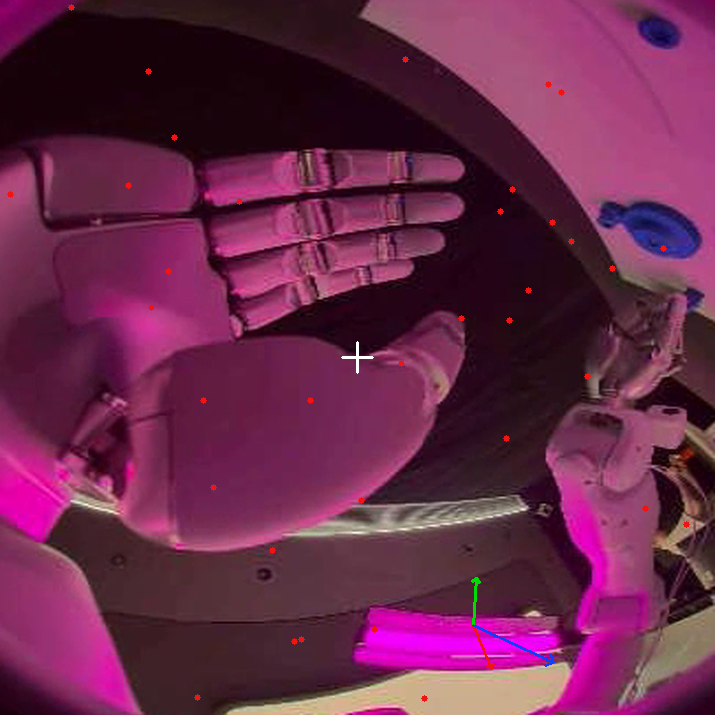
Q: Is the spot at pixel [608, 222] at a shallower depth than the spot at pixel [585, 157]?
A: no
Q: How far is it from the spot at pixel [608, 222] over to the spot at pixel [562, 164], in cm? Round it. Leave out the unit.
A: 6
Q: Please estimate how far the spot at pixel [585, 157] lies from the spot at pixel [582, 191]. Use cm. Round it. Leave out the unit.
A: 5
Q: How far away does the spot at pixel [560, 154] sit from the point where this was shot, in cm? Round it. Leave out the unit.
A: 12
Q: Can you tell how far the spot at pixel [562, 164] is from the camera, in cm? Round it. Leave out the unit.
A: 13
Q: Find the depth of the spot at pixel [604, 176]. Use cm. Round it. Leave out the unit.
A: 11
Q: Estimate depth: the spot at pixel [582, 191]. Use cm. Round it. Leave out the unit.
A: 15
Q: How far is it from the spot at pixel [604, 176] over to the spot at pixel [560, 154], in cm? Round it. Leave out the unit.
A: 3
